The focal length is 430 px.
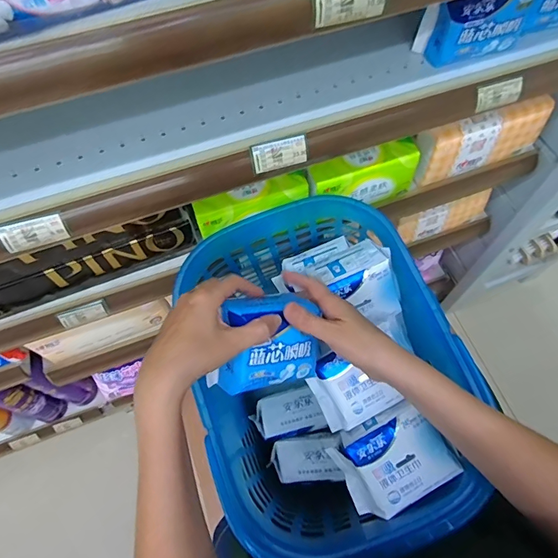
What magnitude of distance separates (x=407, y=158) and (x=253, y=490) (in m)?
0.466

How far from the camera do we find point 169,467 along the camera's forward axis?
13.55 inches

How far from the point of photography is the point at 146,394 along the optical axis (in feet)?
1.174

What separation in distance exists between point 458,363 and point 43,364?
66.5 cm

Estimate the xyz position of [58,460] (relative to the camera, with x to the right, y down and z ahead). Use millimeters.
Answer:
(-745, 611, 1486)

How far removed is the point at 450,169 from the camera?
0.630m

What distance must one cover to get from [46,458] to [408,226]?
1.390 meters

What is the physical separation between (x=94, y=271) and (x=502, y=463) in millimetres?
509

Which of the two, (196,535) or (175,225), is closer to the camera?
(196,535)

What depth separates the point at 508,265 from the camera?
1143mm

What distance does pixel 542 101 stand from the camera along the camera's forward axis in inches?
23.33

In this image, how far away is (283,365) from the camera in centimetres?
43.8

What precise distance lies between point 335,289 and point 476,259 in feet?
2.223

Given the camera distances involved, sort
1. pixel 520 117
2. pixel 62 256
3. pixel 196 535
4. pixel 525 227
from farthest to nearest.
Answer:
pixel 525 227
pixel 520 117
pixel 62 256
pixel 196 535

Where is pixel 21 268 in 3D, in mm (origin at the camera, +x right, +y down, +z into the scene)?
(-303, -13, 512)

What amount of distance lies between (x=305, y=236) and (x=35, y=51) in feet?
1.312

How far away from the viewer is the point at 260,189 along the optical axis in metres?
0.553

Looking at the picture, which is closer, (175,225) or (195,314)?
(195,314)

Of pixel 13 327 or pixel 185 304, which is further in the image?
pixel 13 327

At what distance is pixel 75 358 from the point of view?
0.755m

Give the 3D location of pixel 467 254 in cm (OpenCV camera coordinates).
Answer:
(47.1, -6.2, 106.3)

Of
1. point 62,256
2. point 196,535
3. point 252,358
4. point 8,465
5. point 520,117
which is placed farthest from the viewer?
point 8,465

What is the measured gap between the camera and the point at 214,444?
48.7 centimetres
